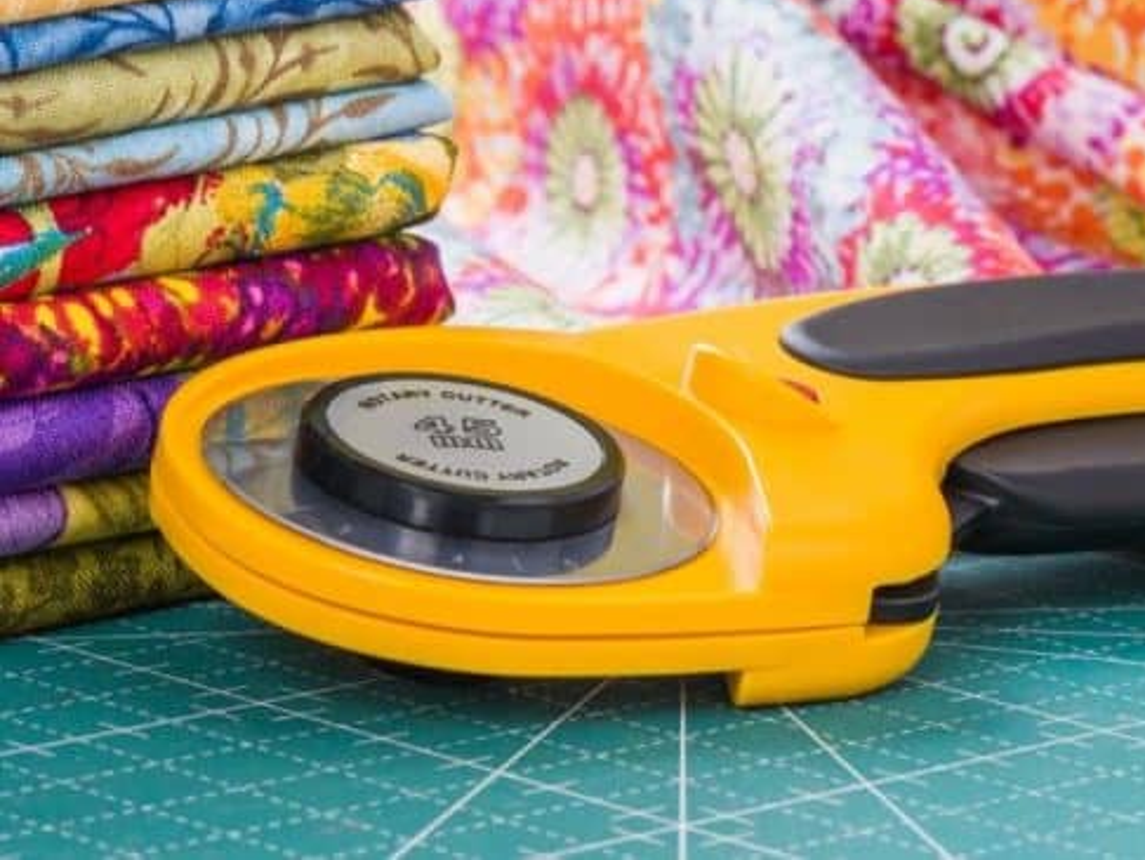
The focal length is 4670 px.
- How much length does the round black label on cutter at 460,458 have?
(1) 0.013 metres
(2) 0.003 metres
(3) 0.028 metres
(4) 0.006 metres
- 3
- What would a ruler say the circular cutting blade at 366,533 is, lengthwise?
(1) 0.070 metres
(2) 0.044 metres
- 2
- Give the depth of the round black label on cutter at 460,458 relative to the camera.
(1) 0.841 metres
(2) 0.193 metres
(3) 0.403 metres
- 3
